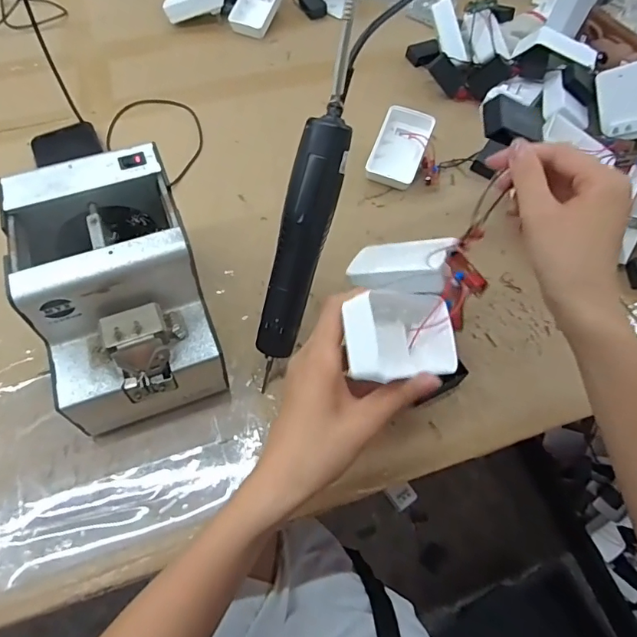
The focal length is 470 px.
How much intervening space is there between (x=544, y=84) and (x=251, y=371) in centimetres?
53.5

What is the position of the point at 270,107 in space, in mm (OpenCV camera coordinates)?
(-66, -284, 614)

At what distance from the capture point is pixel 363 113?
2.012 ft

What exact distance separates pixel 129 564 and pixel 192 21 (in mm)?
719

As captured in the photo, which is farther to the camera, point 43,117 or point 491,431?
point 43,117

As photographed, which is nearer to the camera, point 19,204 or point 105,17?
point 19,204

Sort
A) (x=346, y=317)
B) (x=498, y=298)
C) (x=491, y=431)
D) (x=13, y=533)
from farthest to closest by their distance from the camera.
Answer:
(x=498, y=298) → (x=491, y=431) → (x=13, y=533) → (x=346, y=317)

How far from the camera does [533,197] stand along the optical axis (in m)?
0.338

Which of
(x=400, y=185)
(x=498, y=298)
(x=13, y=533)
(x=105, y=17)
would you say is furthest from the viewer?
(x=105, y=17)

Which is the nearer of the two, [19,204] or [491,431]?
[19,204]

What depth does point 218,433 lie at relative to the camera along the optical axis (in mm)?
414

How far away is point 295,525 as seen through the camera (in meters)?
0.589

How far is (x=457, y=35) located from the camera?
60.6cm

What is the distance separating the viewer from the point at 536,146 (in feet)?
1.142

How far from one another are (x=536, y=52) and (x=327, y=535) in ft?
2.170

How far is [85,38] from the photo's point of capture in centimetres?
66.4

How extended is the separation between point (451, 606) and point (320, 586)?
0.631m

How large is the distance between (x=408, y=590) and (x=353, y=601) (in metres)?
0.591

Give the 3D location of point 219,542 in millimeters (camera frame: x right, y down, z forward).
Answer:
(-62, 136, 296)

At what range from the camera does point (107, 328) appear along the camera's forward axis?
1.104 feet

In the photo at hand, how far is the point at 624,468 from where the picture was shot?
359mm

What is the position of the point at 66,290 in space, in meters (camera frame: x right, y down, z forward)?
(-0.174, -0.020, 0.311)

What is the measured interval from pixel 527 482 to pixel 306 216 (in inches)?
41.12
